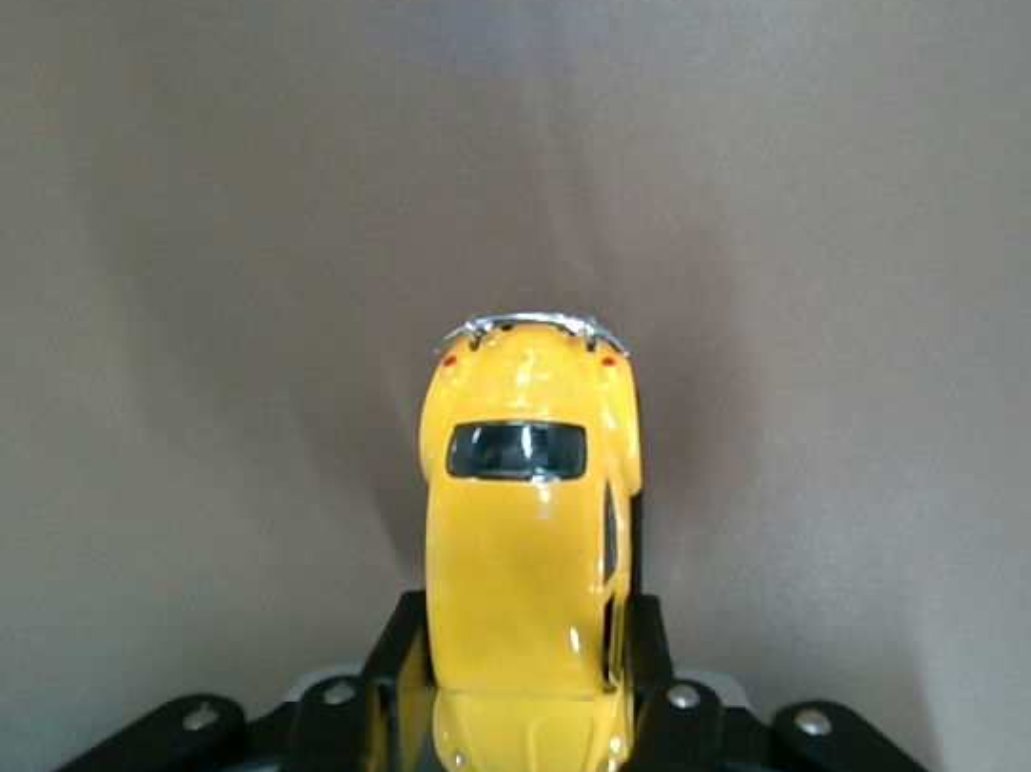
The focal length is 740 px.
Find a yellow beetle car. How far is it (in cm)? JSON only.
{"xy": [529, 453], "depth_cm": 13.5}
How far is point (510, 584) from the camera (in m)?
0.136
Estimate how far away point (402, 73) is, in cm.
15.8
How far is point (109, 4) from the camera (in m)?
0.160
